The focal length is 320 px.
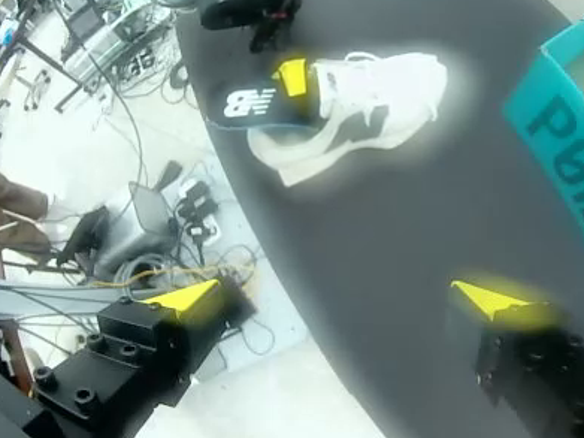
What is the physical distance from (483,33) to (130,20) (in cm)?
214.5

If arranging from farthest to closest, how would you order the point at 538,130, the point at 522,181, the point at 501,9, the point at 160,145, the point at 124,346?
1. the point at 160,145
2. the point at 501,9
3. the point at 522,181
4. the point at 538,130
5. the point at 124,346

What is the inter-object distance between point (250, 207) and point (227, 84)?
0.223 m

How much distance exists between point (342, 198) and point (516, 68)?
0.359m

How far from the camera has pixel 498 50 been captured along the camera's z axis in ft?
1.250

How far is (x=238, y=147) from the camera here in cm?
47.9

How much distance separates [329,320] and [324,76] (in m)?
0.305

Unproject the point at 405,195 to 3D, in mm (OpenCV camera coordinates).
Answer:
(150, -30, 399)

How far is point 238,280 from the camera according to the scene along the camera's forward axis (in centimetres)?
113.9

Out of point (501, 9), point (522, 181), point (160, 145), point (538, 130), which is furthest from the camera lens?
point (160, 145)

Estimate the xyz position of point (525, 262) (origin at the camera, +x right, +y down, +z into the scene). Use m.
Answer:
(0.309, 0.071, 0.340)

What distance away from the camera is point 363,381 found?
382mm

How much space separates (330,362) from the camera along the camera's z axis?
40.0cm

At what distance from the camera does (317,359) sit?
3.662ft

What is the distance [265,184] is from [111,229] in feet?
3.029

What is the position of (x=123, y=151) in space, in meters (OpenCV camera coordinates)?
(-0.960, -0.335, 1.565)

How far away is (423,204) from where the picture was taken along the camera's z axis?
0.391 m

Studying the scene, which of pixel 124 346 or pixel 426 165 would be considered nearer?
pixel 124 346

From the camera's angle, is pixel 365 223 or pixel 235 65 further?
pixel 235 65

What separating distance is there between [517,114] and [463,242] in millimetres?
199

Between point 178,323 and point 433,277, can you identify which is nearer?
point 178,323

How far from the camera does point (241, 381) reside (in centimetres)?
119.1

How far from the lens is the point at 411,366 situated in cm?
36.7
